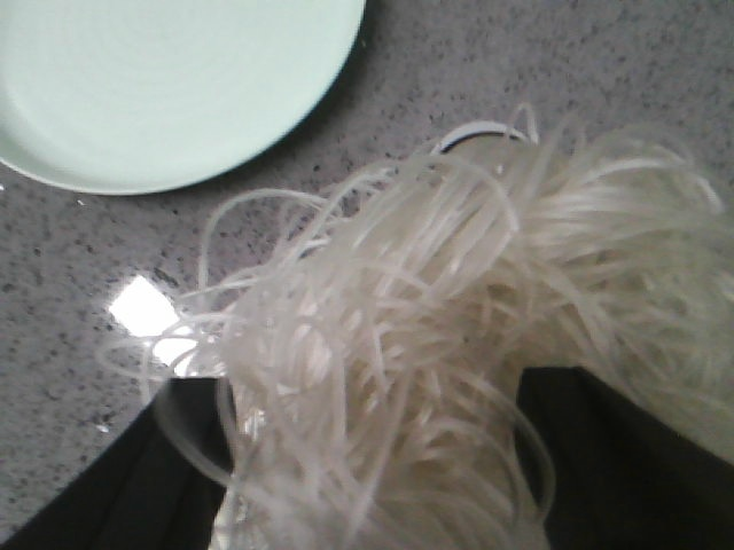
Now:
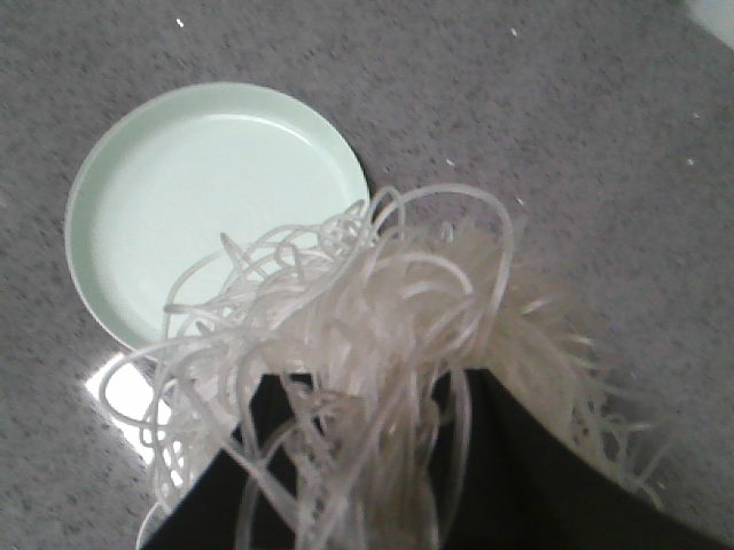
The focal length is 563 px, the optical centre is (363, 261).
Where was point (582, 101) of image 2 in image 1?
out of view
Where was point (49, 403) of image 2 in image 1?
out of view
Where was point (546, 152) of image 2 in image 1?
out of view
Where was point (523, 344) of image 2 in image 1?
moved
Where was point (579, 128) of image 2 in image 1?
out of view
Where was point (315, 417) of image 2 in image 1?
moved
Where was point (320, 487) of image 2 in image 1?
moved
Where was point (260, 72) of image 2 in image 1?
out of view
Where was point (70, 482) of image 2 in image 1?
out of view
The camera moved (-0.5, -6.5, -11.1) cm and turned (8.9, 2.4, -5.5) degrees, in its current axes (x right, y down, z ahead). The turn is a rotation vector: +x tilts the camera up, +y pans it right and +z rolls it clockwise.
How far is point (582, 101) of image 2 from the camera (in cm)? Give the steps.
Same point in image 1: out of view, so can't triangulate
Estimated depth ≈ 40.1 cm
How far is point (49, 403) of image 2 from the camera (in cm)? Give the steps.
Same point in image 1: out of view, so can't triangulate
Estimated depth ≈ 33.4 cm
